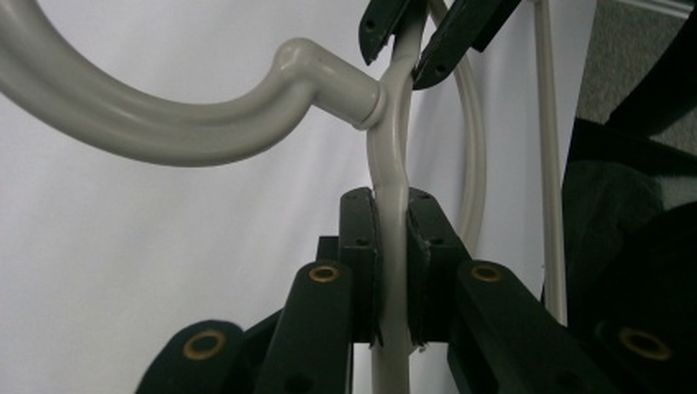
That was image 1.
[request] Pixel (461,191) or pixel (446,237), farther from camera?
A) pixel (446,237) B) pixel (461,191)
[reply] B)
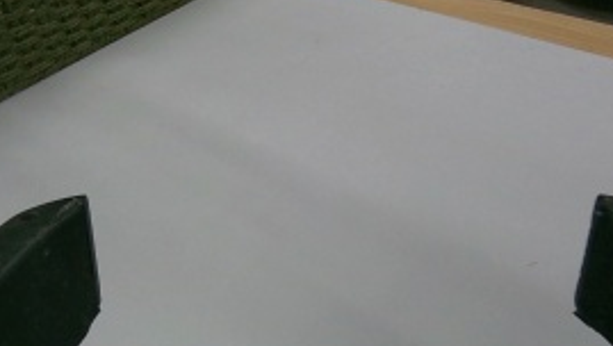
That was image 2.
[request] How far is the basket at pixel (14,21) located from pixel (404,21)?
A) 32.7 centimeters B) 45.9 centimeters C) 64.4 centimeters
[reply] A)
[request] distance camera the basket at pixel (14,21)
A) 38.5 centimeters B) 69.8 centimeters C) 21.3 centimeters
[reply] A)
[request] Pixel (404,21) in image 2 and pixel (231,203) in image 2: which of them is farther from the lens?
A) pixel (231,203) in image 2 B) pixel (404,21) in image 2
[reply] B)
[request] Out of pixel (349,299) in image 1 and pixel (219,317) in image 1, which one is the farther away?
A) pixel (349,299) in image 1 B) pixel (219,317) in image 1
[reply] B)
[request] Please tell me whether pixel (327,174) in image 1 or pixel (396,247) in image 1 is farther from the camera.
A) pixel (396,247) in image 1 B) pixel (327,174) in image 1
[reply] B)
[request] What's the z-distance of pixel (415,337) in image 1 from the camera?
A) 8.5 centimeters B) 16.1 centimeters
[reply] A)
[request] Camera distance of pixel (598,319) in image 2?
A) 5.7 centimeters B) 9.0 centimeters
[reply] B)
